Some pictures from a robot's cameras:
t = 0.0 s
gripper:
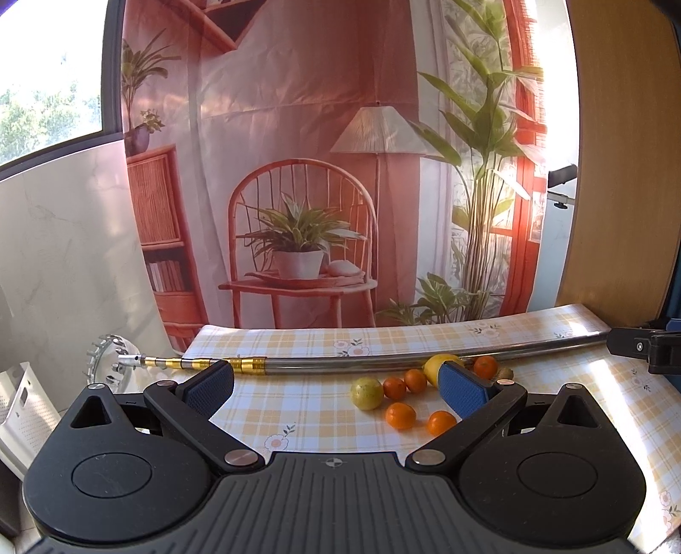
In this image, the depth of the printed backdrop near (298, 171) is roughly 77.3 cm.
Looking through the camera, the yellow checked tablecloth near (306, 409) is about 43.7 cm away.
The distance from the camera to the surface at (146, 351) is 119.1 cm.
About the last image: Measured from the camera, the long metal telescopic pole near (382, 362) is 49.3 cm away.
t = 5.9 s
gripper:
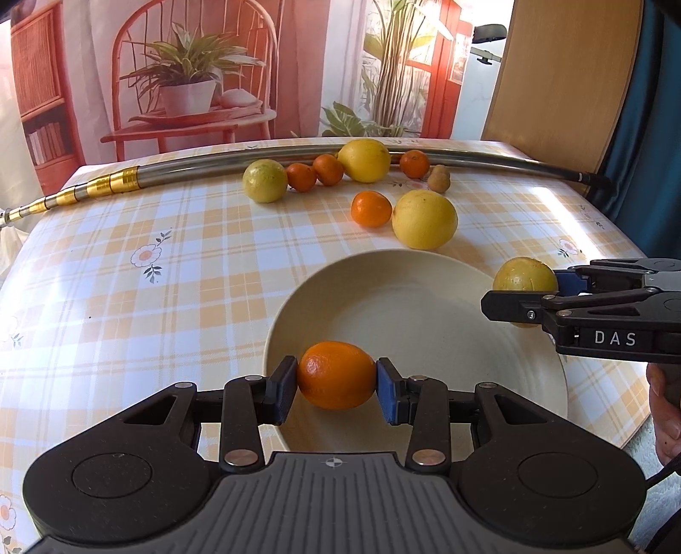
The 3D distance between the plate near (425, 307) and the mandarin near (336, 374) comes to 12.3 cm.
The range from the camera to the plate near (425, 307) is 23.6 cm.
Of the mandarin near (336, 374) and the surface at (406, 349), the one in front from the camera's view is the mandarin near (336, 374).
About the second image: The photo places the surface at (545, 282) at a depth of 16.8 cm.
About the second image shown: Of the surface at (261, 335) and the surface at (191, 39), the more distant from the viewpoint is the surface at (191, 39).
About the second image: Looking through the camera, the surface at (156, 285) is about 23.3 cm away.
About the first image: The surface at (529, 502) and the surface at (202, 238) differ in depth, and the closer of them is the surface at (529, 502).
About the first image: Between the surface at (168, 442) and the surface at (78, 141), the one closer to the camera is the surface at (168, 442).
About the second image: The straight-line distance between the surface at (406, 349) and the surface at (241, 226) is 19.1 cm.
